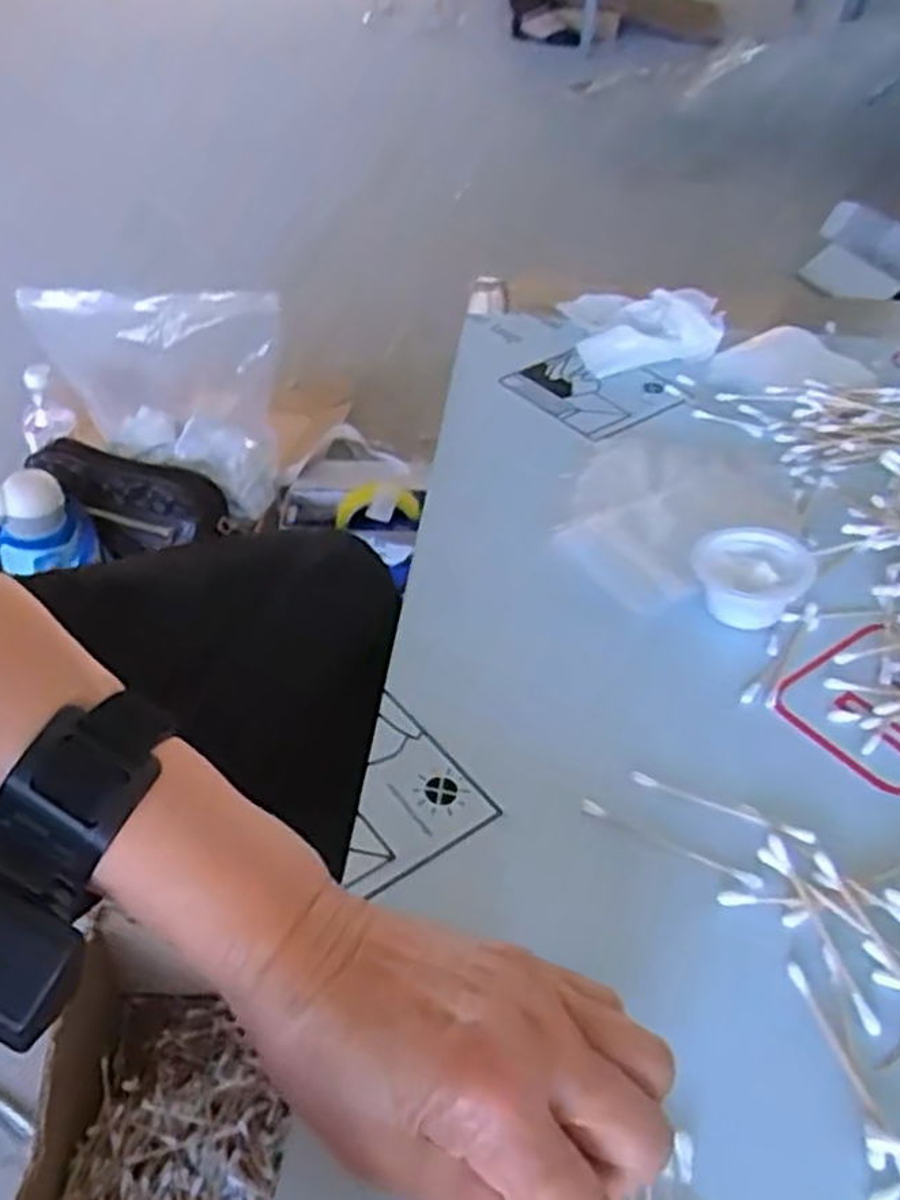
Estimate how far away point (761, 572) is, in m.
0.454
